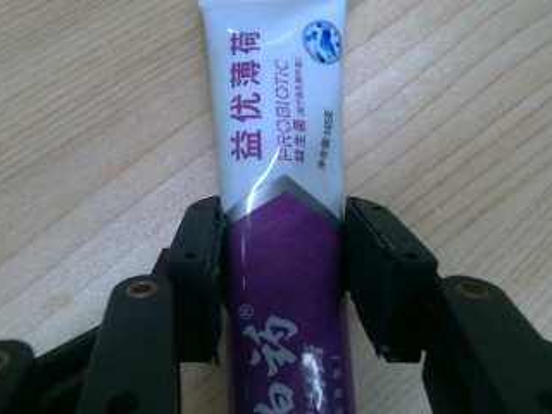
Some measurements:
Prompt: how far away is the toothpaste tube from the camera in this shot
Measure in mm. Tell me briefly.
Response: 89 mm, roughly.

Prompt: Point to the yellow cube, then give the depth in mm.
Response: I can't answer that: there isn't a yellow cube in the photo.

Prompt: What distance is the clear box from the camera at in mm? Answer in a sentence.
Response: I don't see a clear box.

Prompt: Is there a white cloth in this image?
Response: No.

